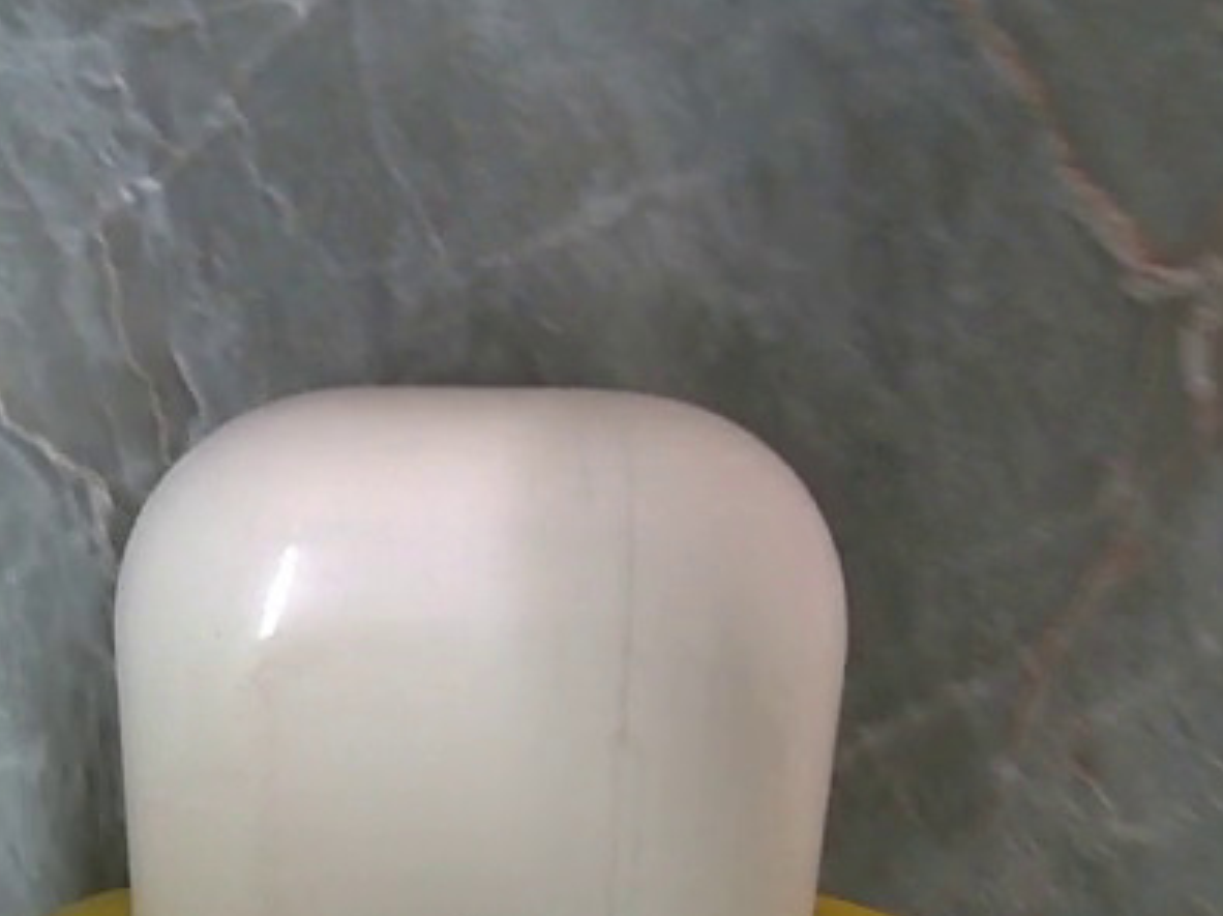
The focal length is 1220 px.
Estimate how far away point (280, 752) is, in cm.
6.9
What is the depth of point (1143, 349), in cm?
10.0
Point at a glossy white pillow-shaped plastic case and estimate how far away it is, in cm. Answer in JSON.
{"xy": [482, 662], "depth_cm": 6.8}
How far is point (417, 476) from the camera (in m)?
0.069
